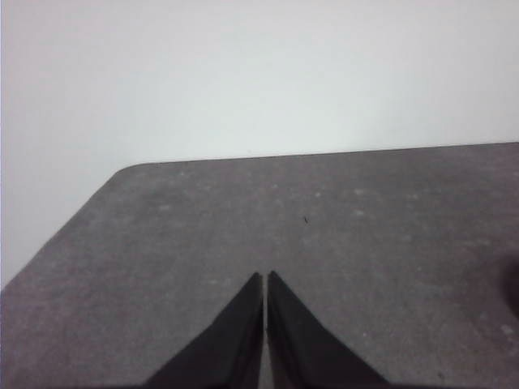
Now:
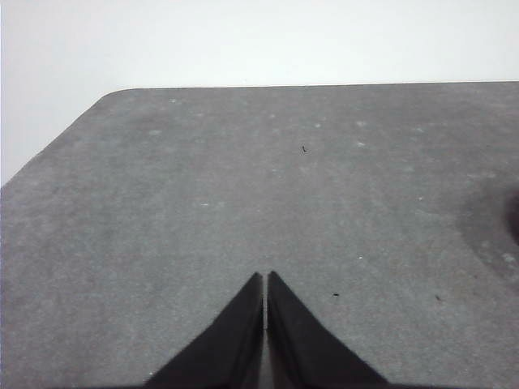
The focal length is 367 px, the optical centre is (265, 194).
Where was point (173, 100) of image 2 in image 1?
[182, 174]
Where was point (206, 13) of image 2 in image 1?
[211, 95]
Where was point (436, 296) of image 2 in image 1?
[439, 374]
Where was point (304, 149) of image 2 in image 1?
[306, 220]
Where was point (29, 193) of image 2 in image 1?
[47, 275]
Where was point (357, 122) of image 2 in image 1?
[355, 191]
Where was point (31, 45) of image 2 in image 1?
[50, 128]
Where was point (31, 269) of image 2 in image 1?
[49, 355]
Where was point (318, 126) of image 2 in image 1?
[318, 195]
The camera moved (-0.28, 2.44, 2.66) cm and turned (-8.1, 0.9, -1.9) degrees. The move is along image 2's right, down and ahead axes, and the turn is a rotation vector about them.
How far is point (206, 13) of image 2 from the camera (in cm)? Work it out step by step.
In image 1: (211, 95)
Lens distortion: small
With the camera's turn undone = (211, 95) rotated by (8.1, -0.9, 1.9) degrees = (207, 34)
Parallax in y = 34 - 13 = 21 px
Pixels from centre = 34 - 194 = -160 px
Depth = (focal length · move down - pixels from centre · move ahead) / parallax = (367 · 2.44 - (-160) · 2.66) / 21 = (895.48 - (-425.6)) / 21 = 1321.08 / 21 = 62.9 cm
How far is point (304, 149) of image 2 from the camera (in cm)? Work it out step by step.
In image 1: (306, 220)
Lens distortion: small
With the camera's turn undone = (306, 220) rotated by (8.1, -0.9, 1.9) degrees = (300, 169)
Parallax in y = 169 - 149 = 20 px
Pixels from centre = 169 - 194 = -25 px
Depth = (focal length · move down - pixels from centre · move ahead) / parallax = (367 · 2.44 - (-25) · 2.66) / 20 = (895.48 - (-66.5)) / 20 = 961.98 / 20 = 48.1 cm
